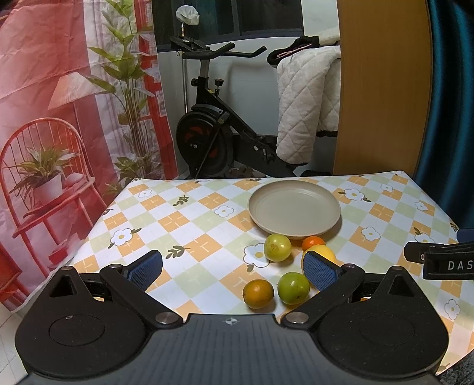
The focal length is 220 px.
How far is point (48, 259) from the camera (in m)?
0.685
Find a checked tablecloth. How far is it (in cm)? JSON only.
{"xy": [193, 224], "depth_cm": 46.3}
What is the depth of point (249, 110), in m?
1.430
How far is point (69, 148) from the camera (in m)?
0.706
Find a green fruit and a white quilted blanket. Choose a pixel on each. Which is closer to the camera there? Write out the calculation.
Green fruit: pixel (278, 247), depth ≈ 34.0 cm
White quilted blanket: pixel (308, 98), depth ≈ 75.6 cm
Comparison: 34.0 < 75.6
Closer: green fruit
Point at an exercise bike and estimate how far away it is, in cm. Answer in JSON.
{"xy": [213, 130], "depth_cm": 128.1}
